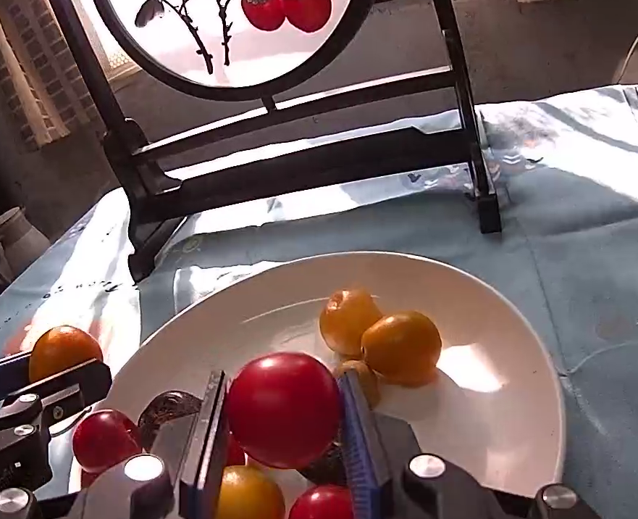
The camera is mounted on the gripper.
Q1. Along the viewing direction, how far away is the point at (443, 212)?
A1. 0.365m

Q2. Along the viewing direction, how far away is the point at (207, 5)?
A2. 0.341m

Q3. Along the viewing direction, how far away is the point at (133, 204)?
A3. 0.445m

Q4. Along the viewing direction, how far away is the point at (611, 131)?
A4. 0.374m

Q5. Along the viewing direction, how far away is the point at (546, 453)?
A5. 0.154m

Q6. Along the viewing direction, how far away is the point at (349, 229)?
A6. 0.385m

